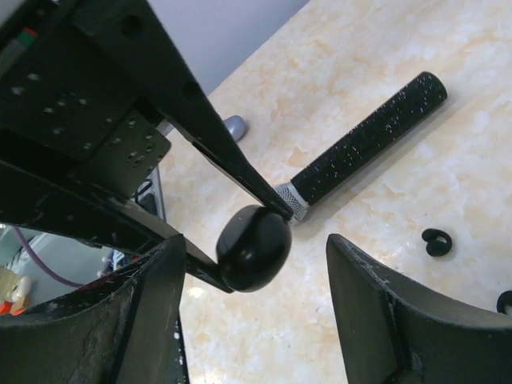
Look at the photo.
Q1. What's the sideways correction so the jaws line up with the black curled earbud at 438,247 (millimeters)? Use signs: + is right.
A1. 152

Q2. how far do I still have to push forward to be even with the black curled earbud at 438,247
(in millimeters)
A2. 74

